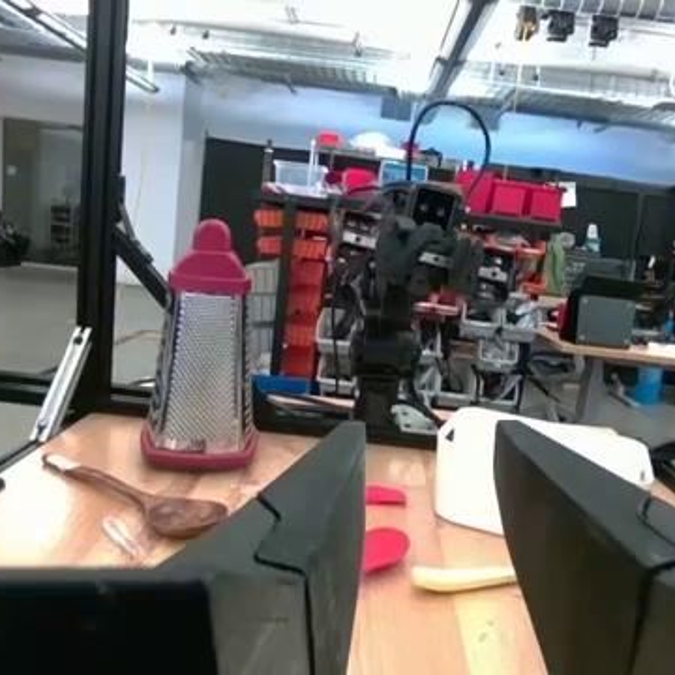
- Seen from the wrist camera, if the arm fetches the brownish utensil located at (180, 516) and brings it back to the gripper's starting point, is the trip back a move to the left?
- No.
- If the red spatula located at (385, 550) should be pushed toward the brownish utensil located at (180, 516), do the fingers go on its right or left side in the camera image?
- Right.
